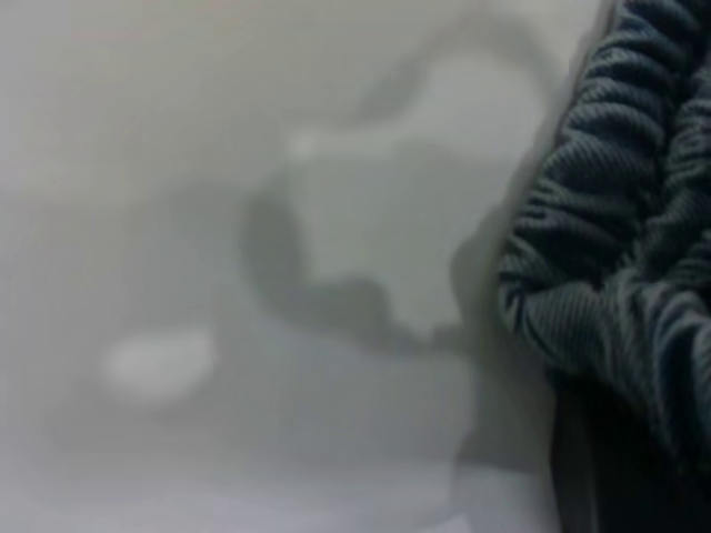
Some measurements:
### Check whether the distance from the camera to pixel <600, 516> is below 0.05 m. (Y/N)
N.

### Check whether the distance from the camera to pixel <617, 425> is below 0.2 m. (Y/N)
Y.

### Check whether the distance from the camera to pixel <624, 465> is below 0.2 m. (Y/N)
Y.

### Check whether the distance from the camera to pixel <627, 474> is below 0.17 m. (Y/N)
Y.

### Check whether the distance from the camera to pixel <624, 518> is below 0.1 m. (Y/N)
Y.

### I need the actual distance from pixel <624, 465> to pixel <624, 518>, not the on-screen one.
~1.3 cm.

